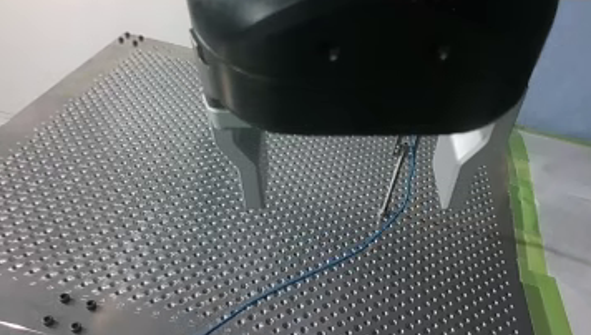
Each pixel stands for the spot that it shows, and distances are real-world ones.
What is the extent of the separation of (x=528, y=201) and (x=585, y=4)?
772mm

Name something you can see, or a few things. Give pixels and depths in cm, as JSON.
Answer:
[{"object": "post", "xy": [394, 178], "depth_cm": 70.5}]

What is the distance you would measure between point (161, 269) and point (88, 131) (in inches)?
12.31

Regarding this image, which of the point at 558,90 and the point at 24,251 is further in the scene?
the point at 558,90

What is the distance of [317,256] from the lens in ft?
2.140

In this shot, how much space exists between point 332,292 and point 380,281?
6.9 centimetres

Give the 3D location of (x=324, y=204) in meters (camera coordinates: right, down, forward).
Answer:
(0.043, 0.055, 0.739)

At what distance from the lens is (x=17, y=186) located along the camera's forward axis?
0.680m

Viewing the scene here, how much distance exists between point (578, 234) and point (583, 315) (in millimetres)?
183

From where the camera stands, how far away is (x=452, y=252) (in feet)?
2.276

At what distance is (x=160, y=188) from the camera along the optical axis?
71.8 centimetres

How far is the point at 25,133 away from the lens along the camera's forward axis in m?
0.776

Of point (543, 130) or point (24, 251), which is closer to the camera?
point (24, 251)

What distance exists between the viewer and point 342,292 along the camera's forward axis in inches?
24.01

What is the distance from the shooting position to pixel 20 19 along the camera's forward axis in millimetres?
1653

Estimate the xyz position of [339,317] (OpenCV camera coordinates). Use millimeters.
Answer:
(51, 174, 578)

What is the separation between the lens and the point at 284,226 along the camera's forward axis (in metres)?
0.690

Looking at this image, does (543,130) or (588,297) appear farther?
(543,130)
